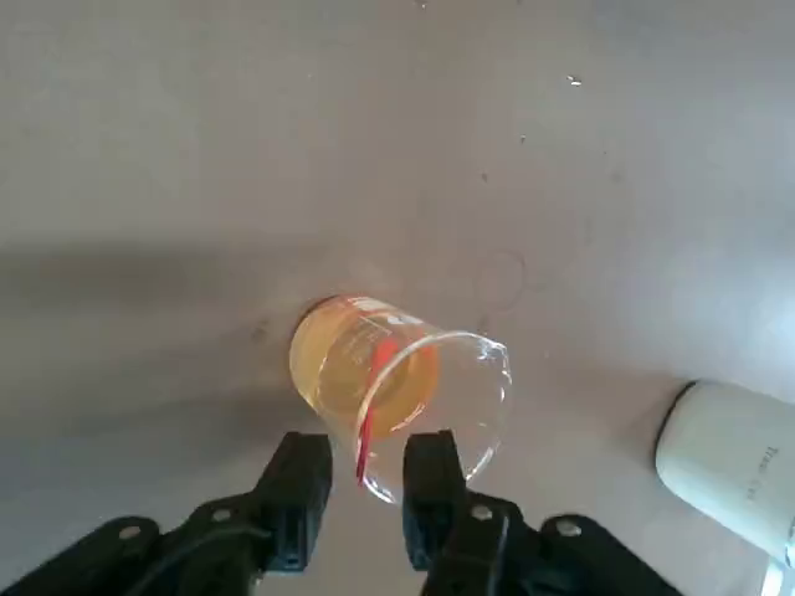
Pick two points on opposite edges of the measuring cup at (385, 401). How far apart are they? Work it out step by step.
True size ≈ 11.0 cm
Opposite edges: (291, 369), (498, 441)
Apparent size = sqrt((498 - 291)^2 + (441 - 369)^2) = 219 px
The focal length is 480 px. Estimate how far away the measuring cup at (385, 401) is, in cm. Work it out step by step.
Depth = focal length * true size / apparent size = 480 * 11.0 / 219 = 24.1 cm
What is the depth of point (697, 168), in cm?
40.1
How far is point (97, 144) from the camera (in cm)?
19.8
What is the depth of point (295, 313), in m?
0.257
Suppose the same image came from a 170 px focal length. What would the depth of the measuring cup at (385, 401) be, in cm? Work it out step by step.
Depth = focal length * true size / apparent size = 170 * 11.0 / 219 = 8.5 cm
